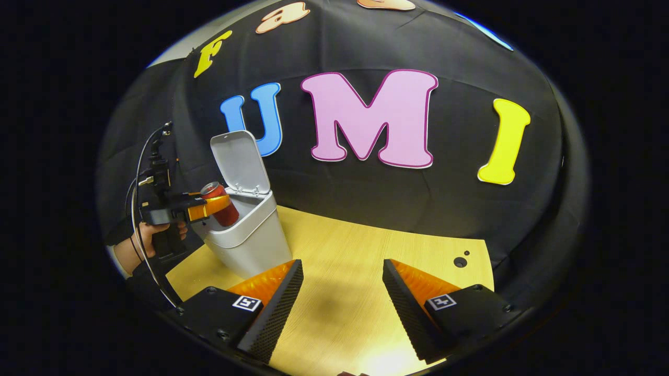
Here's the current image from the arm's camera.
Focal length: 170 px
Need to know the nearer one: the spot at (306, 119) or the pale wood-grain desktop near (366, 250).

the spot at (306, 119)

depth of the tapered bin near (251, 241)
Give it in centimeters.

33.0 centimeters

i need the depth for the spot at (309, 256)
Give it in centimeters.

53.5 centimeters

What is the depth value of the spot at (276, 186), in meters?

0.701 meters

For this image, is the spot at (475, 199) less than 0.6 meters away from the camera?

yes

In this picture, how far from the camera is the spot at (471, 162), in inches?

13.2 inches

